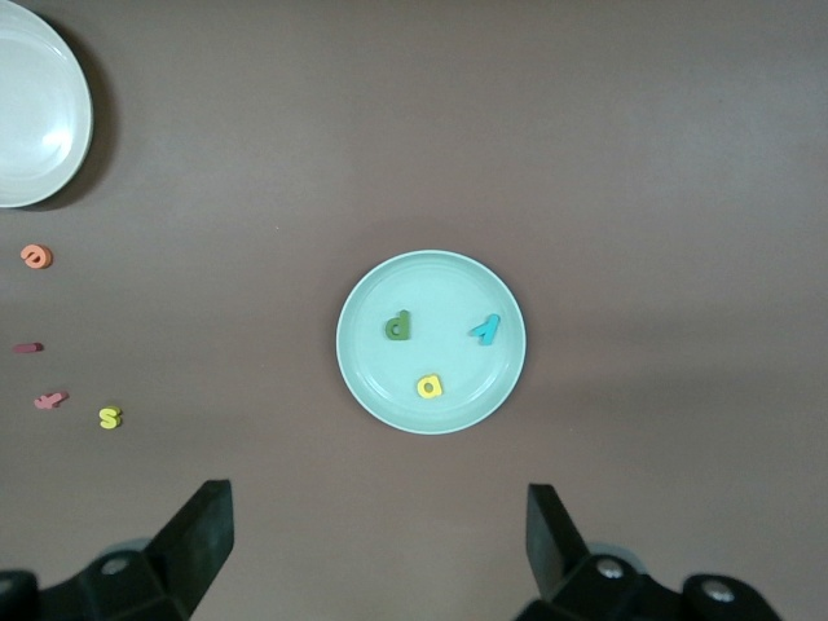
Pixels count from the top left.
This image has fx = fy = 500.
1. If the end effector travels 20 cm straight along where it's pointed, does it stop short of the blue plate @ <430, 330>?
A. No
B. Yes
B.
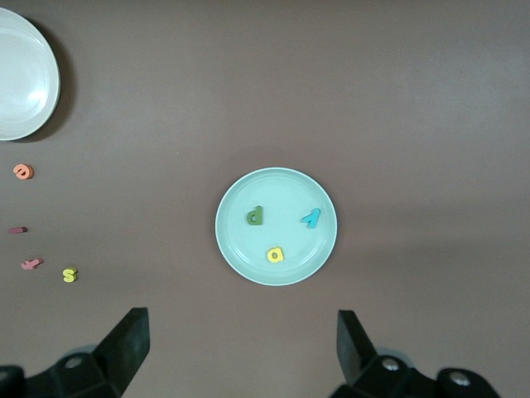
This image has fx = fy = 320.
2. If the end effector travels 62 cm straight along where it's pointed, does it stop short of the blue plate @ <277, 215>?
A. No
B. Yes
A.
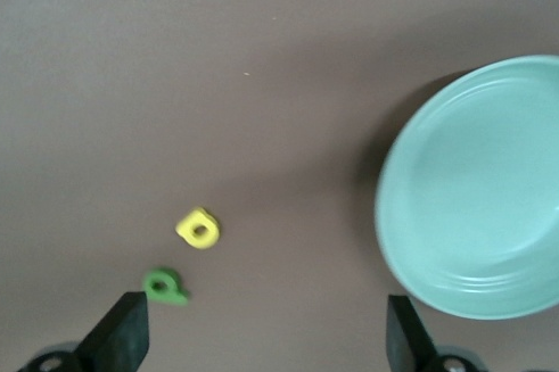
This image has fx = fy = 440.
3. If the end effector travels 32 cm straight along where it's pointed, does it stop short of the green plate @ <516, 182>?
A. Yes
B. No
B.
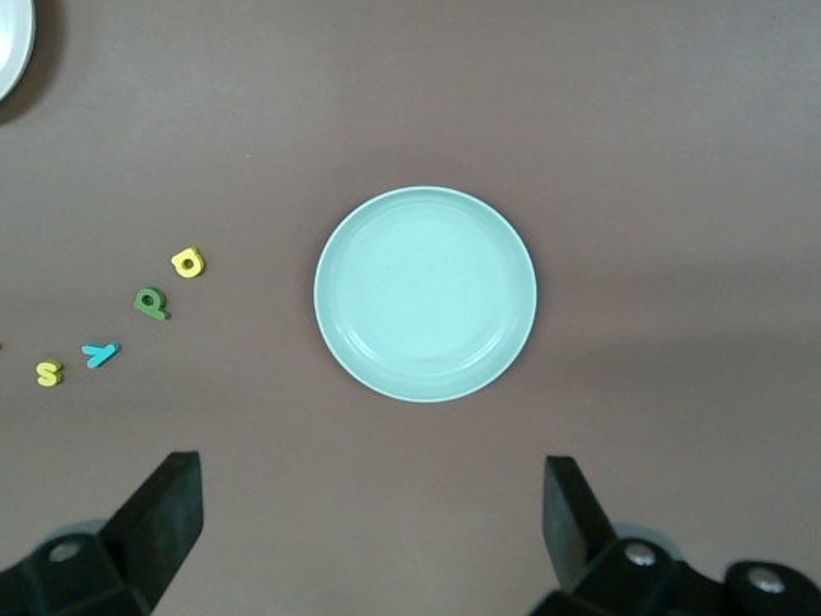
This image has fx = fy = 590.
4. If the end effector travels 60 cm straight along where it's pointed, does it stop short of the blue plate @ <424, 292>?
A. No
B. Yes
A.
